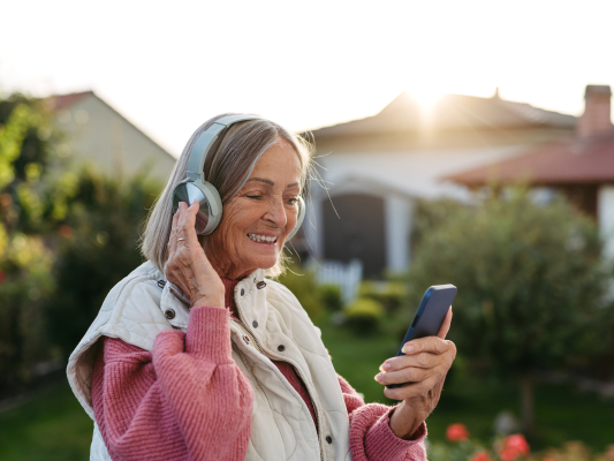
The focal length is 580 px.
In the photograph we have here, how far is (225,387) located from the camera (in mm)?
1252

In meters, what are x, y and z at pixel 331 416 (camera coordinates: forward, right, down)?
(1.60, 0.07, 0.51)

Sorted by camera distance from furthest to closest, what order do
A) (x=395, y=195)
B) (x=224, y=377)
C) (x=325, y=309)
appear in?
1. (x=395, y=195)
2. (x=325, y=309)
3. (x=224, y=377)

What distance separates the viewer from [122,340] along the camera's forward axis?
4.43ft

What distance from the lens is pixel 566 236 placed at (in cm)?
619

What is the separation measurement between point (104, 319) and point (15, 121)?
7.58 meters

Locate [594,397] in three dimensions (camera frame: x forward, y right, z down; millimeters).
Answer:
(7517, 3687, 2132)

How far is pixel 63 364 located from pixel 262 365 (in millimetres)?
6874

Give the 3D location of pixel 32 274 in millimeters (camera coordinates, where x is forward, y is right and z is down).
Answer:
(7371, -3493, 565)

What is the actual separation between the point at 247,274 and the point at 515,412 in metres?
6.36

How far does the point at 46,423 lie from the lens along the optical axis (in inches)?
242

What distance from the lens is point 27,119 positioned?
850 cm

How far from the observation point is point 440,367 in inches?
59.2

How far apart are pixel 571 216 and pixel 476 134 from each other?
10.1 metres

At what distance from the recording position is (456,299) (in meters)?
6.34

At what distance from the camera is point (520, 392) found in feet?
25.0

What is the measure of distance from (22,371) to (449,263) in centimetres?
520

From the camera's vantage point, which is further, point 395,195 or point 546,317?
point 395,195

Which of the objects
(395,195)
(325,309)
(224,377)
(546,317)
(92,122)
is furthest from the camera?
(92,122)

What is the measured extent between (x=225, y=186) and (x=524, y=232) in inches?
209

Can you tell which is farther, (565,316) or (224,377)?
(565,316)

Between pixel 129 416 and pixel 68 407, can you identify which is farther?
pixel 68 407

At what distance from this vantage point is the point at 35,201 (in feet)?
40.8
